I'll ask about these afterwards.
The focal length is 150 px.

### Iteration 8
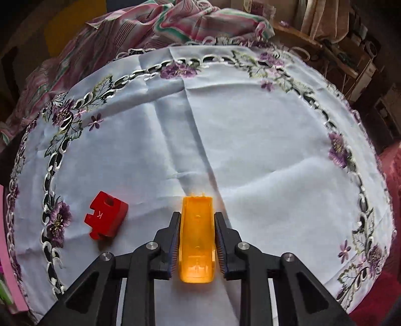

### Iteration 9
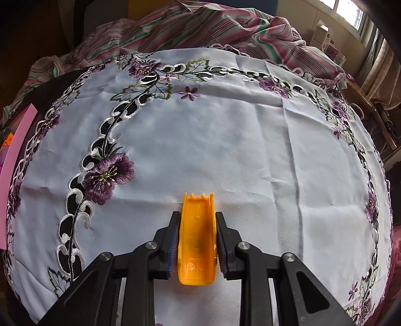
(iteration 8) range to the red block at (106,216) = 118 mm
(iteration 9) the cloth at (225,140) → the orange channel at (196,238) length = 103 mm
